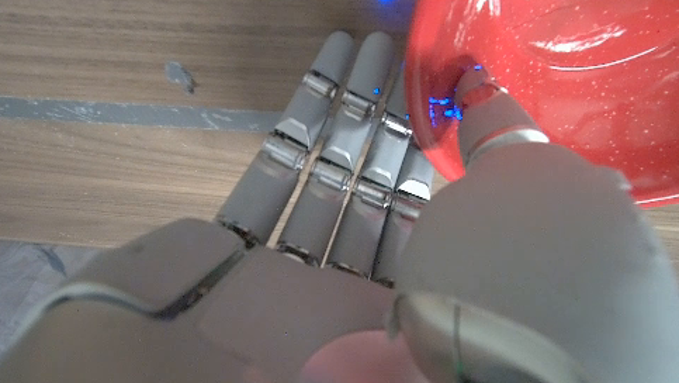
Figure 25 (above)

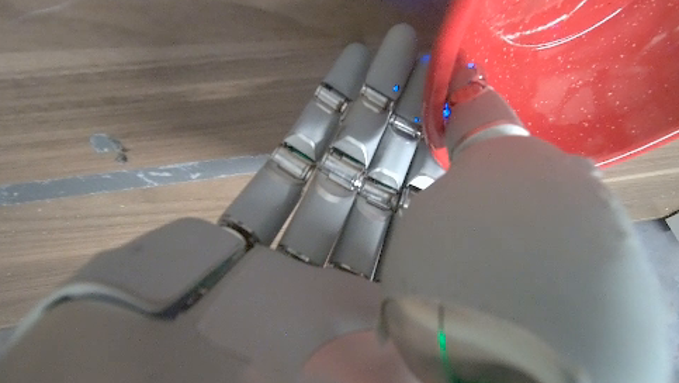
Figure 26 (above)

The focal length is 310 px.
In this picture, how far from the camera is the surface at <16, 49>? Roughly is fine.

13cm

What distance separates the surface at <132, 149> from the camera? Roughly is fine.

18cm

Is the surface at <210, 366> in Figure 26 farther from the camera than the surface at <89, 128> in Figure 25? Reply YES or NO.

NO

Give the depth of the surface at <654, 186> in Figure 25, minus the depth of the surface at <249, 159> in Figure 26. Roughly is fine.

-7cm

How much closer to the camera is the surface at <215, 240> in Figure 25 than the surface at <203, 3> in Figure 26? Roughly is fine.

4cm

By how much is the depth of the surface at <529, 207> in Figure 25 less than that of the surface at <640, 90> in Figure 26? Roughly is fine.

7cm

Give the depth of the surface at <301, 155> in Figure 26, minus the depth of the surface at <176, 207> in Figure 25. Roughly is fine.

-20cm

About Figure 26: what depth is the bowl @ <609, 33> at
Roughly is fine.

12cm

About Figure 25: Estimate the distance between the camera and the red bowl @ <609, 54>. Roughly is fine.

12cm

